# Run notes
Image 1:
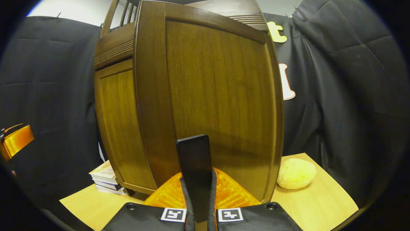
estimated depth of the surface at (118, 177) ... 43.8cm
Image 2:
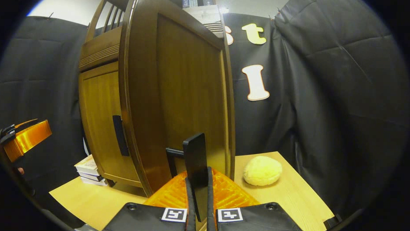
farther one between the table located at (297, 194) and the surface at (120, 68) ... The table located at (297, 194)
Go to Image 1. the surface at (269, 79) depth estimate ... 26.5cm
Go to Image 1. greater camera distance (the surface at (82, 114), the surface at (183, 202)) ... The surface at (82, 114)
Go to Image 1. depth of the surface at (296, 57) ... 96.4cm
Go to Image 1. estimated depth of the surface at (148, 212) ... 6.0cm
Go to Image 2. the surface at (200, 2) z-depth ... 42.2cm
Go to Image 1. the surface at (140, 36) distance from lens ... 11.9cm
